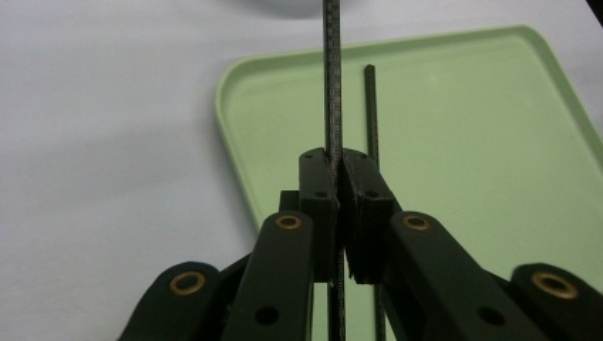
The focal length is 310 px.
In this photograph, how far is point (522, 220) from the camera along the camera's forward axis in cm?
25.5

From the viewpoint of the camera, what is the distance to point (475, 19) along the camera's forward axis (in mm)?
320

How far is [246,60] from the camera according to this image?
7.09 inches

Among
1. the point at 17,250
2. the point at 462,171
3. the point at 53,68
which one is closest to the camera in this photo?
the point at 17,250

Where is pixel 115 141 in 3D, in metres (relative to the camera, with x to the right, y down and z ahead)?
(-0.093, -0.015, 0.154)

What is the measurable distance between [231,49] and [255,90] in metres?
0.033

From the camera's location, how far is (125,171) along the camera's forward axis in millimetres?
152

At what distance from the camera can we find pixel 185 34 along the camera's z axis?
0.185 meters

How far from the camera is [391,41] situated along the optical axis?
0.238 metres

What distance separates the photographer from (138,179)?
0.153 m

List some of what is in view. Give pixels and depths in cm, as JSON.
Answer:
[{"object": "tray", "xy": [461, 142], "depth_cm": 25.1}]

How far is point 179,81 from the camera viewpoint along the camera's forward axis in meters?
0.175

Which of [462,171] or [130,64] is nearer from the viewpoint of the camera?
[130,64]

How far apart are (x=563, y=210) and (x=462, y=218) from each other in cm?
13.4

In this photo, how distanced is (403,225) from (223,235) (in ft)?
0.365

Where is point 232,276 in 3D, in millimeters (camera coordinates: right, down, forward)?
(-15, 23, 67)

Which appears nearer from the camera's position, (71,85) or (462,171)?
(71,85)
